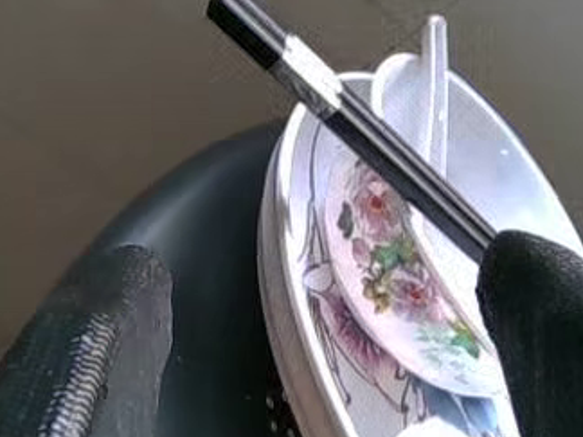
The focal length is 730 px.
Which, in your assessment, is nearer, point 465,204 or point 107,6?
point 465,204

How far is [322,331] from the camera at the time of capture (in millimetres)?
229

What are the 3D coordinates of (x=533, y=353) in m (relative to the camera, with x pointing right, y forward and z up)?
(0.028, 0.086, -0.016)

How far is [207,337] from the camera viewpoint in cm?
20.1

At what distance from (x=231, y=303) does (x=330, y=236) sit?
1.67 inches

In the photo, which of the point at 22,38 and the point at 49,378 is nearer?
the point at 49,378

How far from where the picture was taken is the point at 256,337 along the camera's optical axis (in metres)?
0.215

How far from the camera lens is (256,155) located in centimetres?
25.3

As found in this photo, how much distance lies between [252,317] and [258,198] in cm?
4.5

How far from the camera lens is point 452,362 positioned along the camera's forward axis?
0.779 feet

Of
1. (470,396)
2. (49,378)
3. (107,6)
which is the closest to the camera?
(49,378)

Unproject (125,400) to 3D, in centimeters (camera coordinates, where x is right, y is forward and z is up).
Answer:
(-1.7, 7.2, -1.8)

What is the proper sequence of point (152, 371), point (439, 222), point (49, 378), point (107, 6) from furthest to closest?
point (107, 6), point (439, 222), point (152, 371), point (49, 378)

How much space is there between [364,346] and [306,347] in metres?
0.053

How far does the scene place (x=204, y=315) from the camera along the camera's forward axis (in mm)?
205

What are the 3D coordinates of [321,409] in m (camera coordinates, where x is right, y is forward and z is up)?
(0.007, 0.189, -0.049)

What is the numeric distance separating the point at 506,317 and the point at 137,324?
0.158 ft

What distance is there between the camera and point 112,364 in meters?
0.069

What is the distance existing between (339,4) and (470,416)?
0.243m

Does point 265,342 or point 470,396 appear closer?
point 265,342

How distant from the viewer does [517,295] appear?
0.304ft

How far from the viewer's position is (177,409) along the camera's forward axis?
0.181 m

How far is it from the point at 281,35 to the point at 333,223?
0.072 metres
